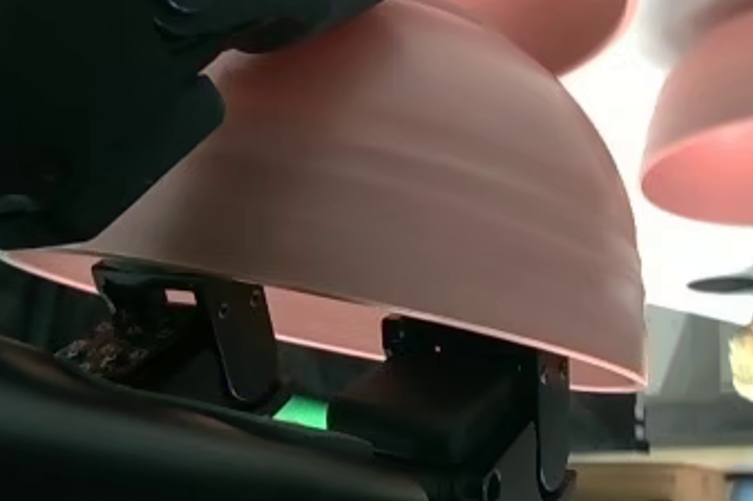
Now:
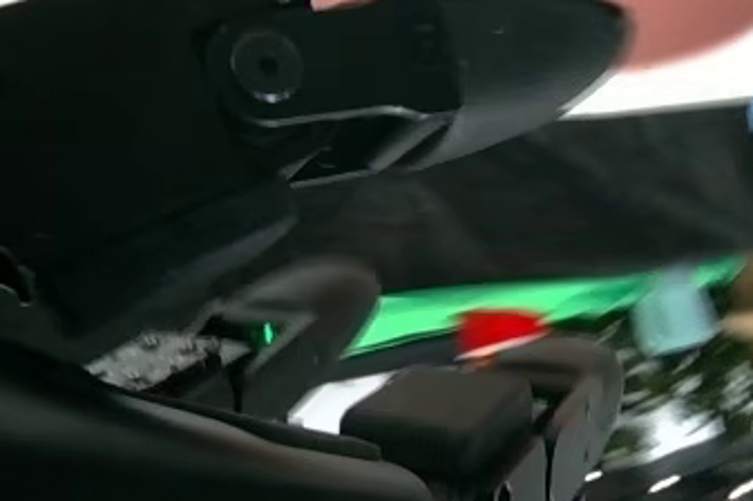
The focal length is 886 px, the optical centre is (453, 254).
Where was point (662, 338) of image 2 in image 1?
out of view
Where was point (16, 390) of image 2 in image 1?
on the gripper
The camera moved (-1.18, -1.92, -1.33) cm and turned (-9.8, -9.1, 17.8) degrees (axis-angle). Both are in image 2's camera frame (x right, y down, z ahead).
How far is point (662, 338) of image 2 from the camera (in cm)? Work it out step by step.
In image 1: out of view, so can't triangulate
Estimated depth ≈ 100.2 cm
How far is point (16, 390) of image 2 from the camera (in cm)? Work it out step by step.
In image 1: it moves with the camera, so can't triangulate
Estimated depth ≈ 6.1 cm
